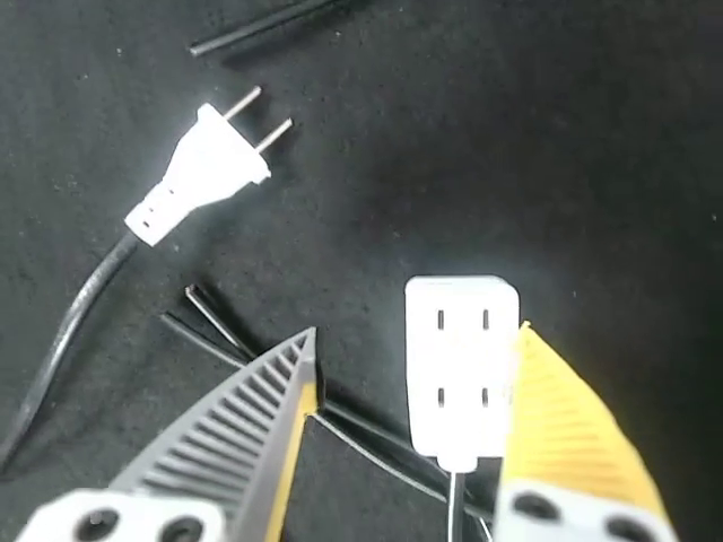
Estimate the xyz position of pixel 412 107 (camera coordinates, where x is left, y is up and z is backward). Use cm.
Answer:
(-1.8, 4.4, -14.5)

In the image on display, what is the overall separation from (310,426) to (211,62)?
114 mm

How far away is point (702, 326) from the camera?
0.149 metres

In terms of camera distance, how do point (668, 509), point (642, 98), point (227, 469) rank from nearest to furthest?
point (227, 469), point (642, 98), point (668, 509)

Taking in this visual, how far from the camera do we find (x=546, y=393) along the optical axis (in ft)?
0.315

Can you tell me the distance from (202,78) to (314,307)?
0.244 feet

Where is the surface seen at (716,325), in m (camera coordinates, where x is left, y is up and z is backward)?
(-0.106, -0.018, -0.148)

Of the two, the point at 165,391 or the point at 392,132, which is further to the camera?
the point at 165,391

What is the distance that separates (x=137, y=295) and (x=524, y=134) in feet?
0.411

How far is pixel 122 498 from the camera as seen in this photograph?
0.239 feet

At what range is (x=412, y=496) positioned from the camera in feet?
0.546

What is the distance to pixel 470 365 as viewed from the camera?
0.132 m

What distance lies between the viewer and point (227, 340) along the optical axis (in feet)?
0.527

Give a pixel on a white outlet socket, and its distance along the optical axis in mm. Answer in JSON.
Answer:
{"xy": [462, 366], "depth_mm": 132}

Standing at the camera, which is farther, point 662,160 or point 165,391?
point 165,391

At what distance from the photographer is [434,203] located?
0.149 metres

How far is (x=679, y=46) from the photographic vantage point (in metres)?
0.136

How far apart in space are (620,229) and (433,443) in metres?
0.080

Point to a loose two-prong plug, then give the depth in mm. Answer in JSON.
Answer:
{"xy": [205, 169], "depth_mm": 137}
